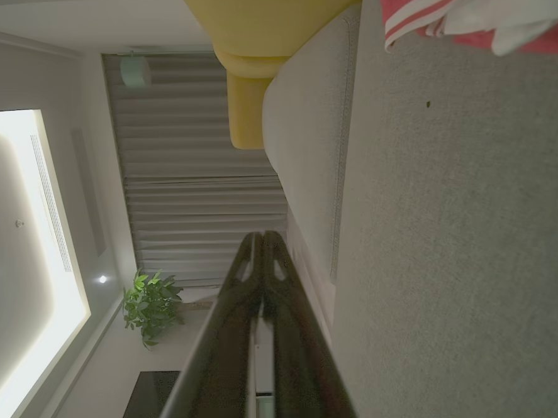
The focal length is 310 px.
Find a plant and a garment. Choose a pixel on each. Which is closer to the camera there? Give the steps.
Plant: pixel (151, 315), depth ≈ 337.2 cm
Garment: pixel (551, 8), depth ≈ 9.0 cm
Depths: 9.0 < 337.2
Closer to the camera: garment
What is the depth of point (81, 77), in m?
3.33
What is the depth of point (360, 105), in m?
0.34
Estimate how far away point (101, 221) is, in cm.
383.9
